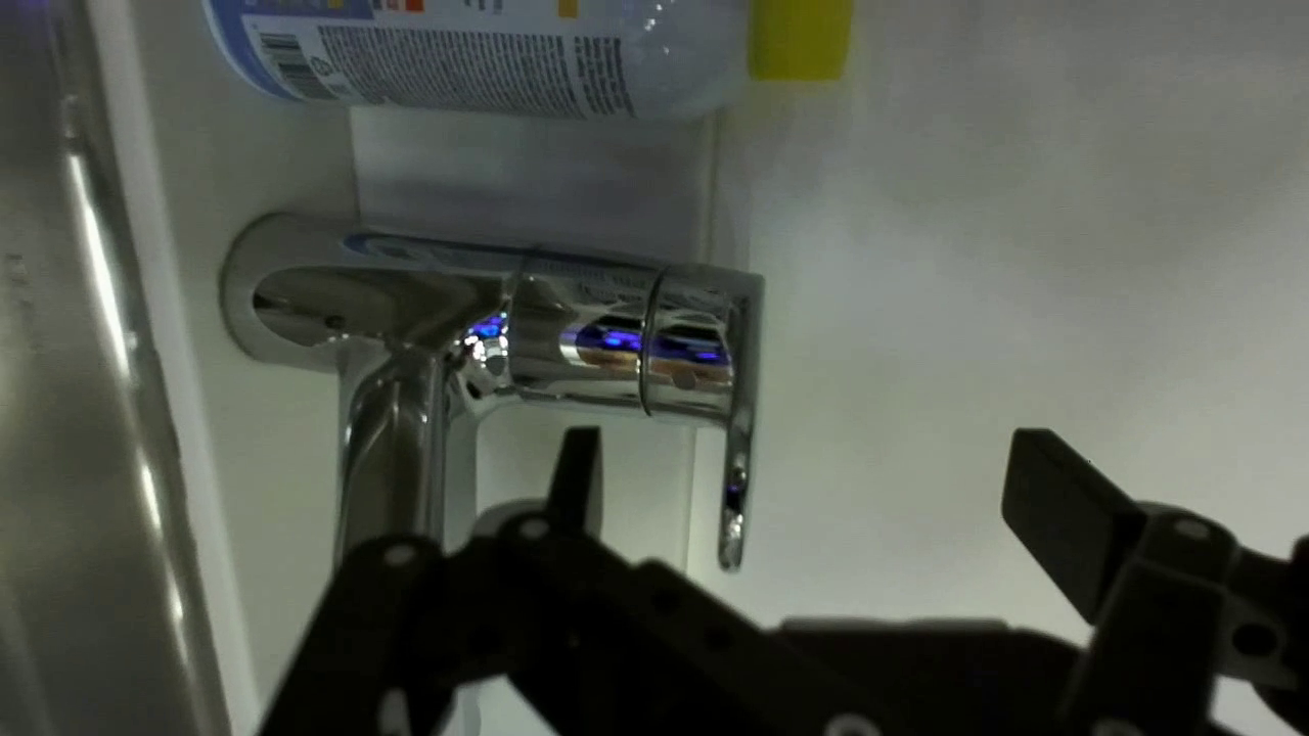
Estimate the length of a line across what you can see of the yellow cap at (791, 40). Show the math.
True size: about 2.9 cm
Edges: (752, 40), (848, 40)
Apparent size = 848 - 752 = 96 px
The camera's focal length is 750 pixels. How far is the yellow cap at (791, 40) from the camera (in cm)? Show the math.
Distance = focal length * true size / apparent size = 750 * 2.9 / 96 = 22.7 cm
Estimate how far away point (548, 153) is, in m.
0.304
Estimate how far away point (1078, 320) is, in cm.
29.1
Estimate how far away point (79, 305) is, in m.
0.248
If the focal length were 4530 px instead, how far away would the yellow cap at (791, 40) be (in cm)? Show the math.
Distance = focal length * true size / apparent size = 4530 * 2.9 / 96 = 136.8 cm
